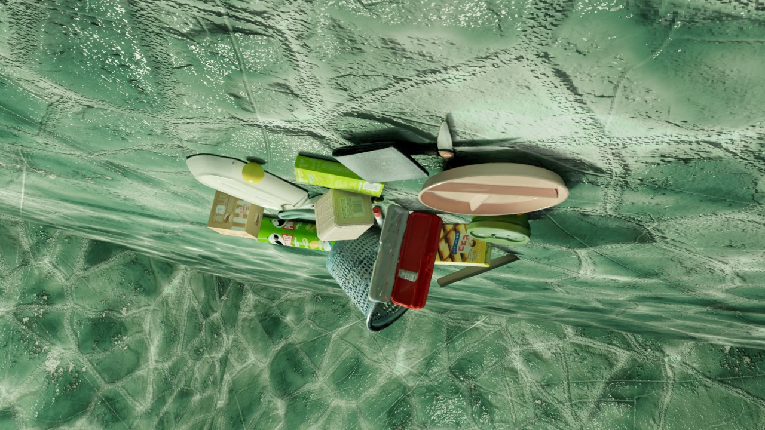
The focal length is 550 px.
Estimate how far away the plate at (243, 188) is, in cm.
112.4
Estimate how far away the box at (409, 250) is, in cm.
111.2
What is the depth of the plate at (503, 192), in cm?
85.8
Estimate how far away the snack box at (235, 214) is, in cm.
126.9
